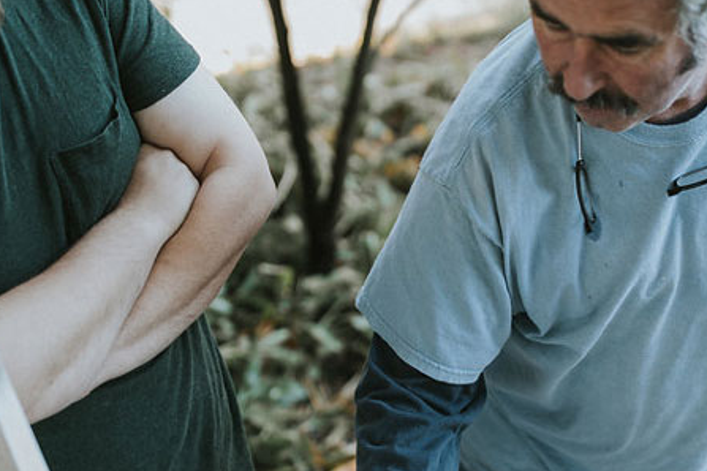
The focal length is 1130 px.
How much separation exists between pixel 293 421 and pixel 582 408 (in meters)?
2.06

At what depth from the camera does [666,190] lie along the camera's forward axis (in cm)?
146

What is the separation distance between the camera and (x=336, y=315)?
3.96 meters

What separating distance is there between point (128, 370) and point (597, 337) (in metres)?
0.66

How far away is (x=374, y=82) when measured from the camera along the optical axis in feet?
17.3

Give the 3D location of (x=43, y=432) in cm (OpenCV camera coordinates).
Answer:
(-42, 27, 159)

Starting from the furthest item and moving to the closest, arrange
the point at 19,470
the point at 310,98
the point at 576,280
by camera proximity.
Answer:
1. the point at 310,98
2. the point at 576,280
3. the point at 19,470

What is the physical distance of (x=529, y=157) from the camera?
1438mm

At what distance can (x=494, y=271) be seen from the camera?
1448mm

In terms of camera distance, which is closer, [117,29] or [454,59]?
[117,29]

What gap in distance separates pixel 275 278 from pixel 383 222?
454 mm

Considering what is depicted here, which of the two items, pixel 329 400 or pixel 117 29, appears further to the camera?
pixel 329 400

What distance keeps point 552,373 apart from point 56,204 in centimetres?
73

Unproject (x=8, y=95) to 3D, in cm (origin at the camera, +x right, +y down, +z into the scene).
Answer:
(-44, -18, 153)

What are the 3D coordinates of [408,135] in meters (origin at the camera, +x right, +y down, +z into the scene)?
(0.25, -0.44, 4.97)

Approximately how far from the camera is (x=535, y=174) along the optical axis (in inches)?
56.7

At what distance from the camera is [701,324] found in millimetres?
1572

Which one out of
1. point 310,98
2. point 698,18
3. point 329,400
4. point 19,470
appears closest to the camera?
point 19,470

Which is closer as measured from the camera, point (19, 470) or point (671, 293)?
point (19, 470)

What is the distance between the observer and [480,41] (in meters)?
5.95

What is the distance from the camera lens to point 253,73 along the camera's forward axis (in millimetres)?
5188

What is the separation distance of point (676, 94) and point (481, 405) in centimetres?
53

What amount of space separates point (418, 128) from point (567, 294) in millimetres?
3436
